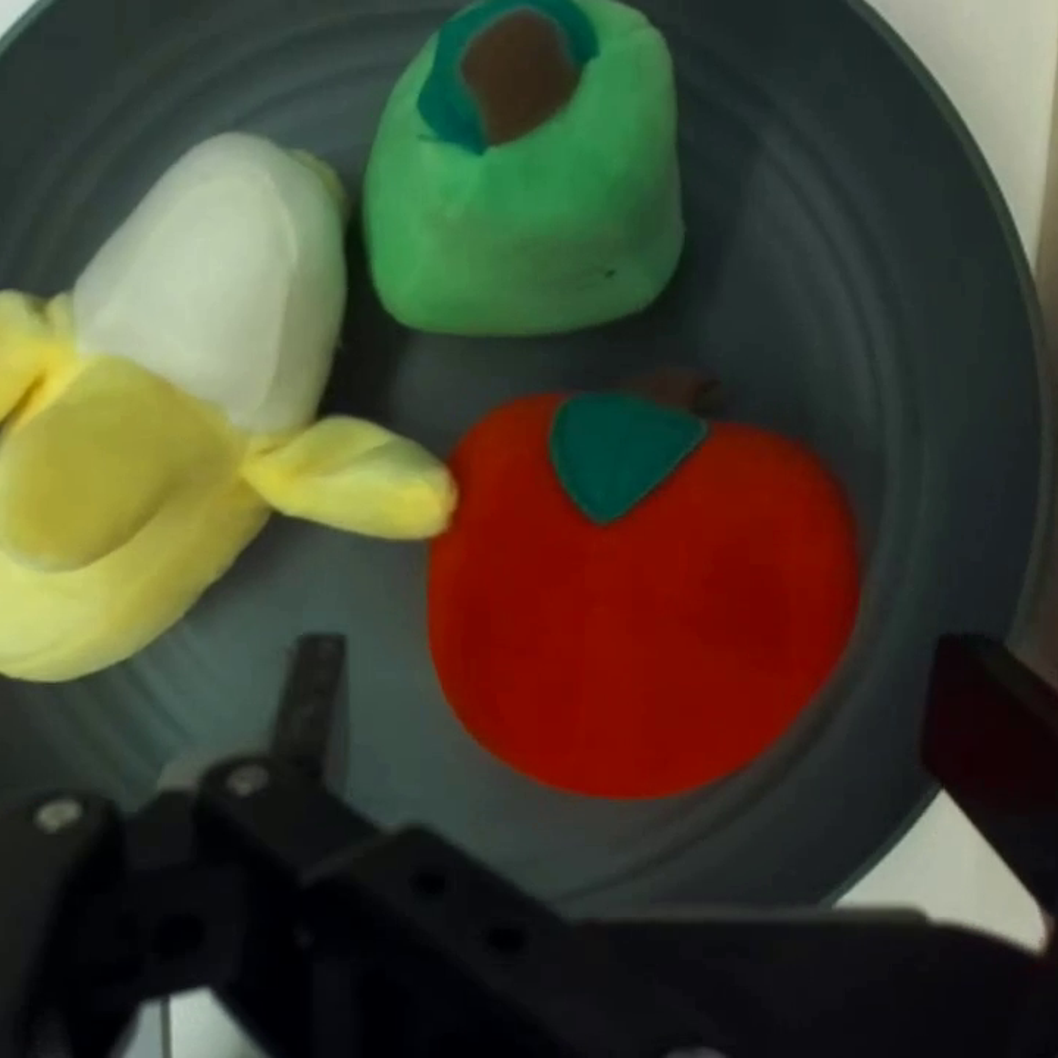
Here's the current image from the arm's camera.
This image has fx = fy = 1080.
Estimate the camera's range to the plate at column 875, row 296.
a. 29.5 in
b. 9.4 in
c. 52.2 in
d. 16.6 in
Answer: b
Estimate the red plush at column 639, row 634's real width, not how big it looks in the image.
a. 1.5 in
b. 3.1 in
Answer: b
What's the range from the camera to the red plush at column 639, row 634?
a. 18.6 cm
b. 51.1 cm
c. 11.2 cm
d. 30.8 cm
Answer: a
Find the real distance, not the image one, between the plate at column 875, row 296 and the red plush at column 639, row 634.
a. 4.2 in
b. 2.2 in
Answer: a
